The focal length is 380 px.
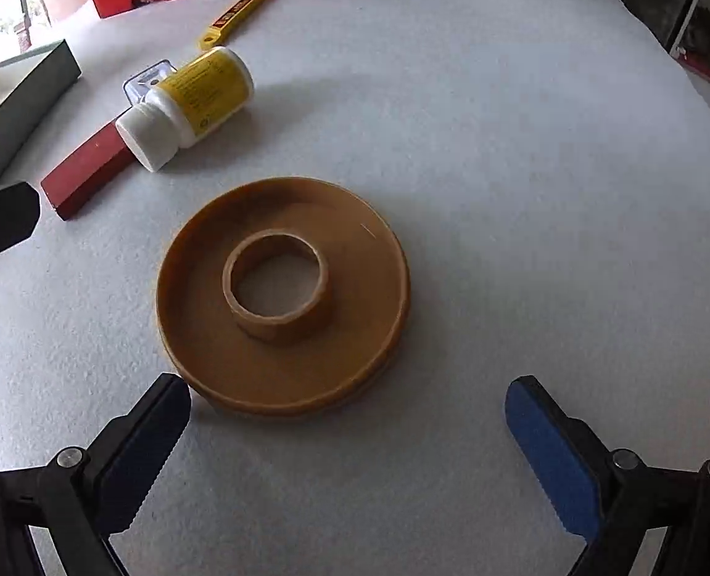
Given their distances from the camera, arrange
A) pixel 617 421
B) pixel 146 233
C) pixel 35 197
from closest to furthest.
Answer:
pixel 35 197 < pixel 617 421 < pixel 146 233

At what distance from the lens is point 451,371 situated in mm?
119

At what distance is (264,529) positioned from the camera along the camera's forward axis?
9.6cm

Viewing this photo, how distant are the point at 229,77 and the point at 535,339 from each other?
0.544 ft

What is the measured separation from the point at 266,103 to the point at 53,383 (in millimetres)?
165

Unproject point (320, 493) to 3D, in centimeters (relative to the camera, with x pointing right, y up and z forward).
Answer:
(-1.0, -6.1, 10.2)

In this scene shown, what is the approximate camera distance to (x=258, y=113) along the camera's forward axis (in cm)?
17.2

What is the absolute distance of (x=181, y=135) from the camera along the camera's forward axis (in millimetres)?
142

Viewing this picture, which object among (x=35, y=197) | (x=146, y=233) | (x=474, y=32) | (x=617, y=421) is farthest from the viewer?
(x=474, y=32)

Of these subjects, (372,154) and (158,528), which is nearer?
(158,528)

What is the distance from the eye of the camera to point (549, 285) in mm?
133

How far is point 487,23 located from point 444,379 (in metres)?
0.27

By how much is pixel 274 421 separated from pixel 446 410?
5.4cm

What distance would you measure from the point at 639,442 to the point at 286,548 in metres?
0.13

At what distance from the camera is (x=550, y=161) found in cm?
16.2

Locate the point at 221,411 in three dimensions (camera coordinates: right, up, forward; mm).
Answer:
(-42, -40, 111)

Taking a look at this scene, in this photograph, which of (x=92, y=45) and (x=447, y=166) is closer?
(x=447, y=166)

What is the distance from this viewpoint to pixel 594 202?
0.497 ft

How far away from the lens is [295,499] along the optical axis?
0.10 meters

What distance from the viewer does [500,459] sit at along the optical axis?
0.11 m

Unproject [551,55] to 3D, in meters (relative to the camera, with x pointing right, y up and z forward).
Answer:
(0.147, 0.169, 0.213)

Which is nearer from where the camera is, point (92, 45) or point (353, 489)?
point (353, 489)

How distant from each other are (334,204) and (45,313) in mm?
132
